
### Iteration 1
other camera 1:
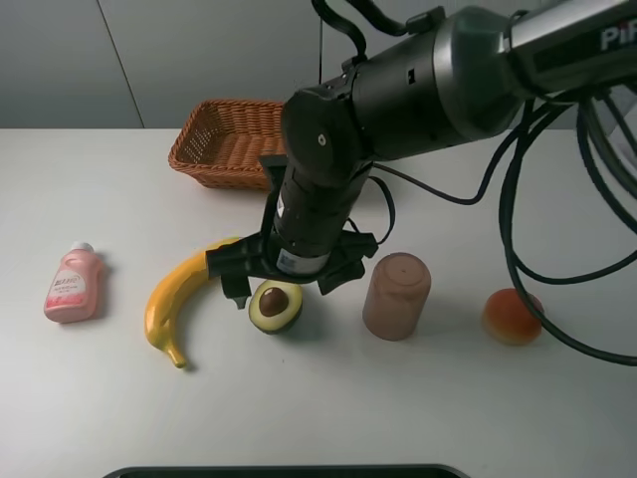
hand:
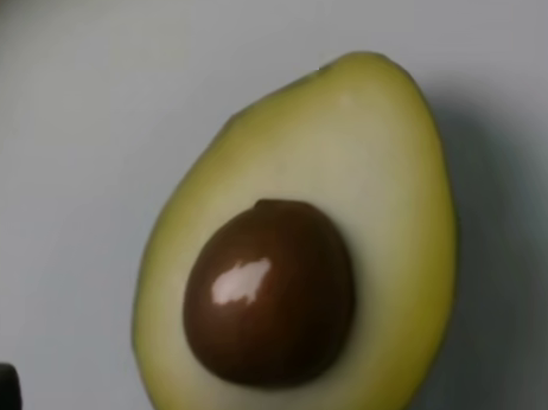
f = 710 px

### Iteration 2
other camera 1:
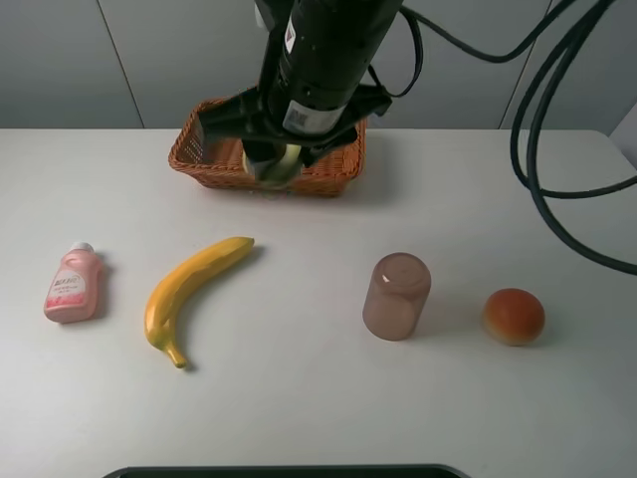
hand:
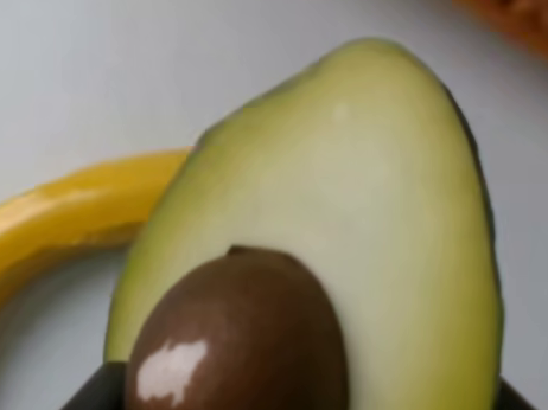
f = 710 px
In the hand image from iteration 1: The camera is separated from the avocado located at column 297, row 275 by 5.2 in.
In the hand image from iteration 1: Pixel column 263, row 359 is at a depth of 5.2 in.
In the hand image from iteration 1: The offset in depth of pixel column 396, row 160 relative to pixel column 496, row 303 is -1.6 in.
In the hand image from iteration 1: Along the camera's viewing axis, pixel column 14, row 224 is 7.7 in out.
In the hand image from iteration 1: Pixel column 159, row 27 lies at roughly 7.0 in from the camera.
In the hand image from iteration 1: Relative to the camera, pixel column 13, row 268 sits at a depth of 7.8 in.
